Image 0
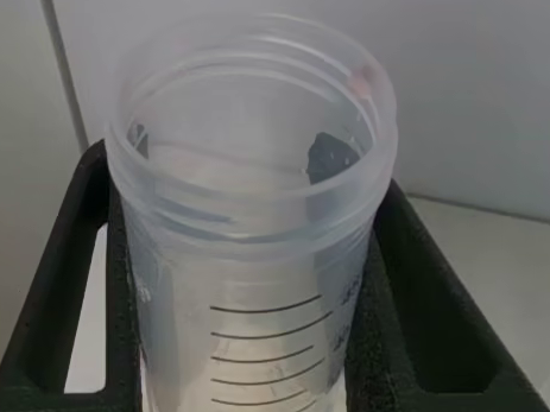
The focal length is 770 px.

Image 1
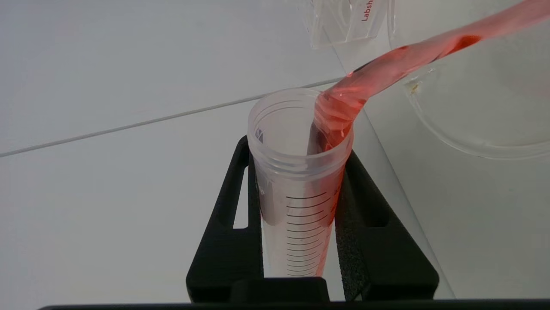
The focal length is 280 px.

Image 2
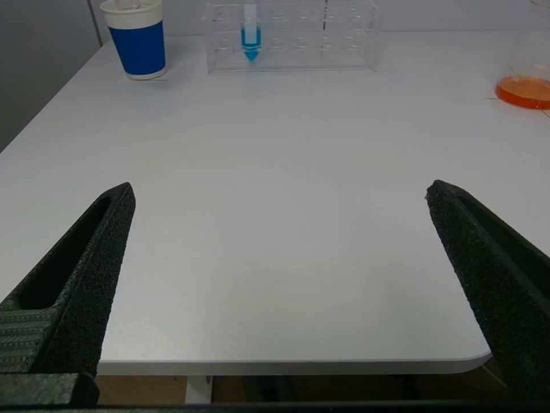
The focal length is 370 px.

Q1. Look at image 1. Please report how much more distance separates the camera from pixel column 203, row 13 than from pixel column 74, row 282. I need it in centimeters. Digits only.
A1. 17.2

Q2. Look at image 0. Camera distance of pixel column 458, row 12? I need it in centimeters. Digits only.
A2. 29.4

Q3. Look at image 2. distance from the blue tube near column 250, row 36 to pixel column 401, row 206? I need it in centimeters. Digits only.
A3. 34.4

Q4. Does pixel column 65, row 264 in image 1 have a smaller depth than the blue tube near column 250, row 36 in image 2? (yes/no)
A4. Yes.

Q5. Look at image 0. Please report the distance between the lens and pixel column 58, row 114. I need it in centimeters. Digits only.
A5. 40.0

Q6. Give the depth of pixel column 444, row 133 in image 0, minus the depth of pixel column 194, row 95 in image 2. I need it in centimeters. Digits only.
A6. -12.1

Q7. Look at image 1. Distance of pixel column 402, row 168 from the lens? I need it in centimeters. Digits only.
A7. 35.3

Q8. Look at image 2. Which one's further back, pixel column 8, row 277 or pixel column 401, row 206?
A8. pixel column 401, row 206

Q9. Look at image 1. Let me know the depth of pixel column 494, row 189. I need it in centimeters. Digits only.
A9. 22.0

